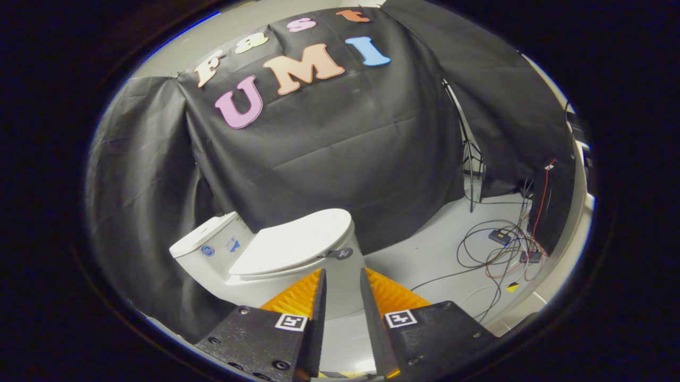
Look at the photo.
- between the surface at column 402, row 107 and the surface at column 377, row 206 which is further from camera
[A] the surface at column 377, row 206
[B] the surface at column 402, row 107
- A
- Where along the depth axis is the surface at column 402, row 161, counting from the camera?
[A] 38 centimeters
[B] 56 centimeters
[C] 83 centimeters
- C
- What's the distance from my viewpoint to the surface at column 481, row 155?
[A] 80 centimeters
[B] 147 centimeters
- A
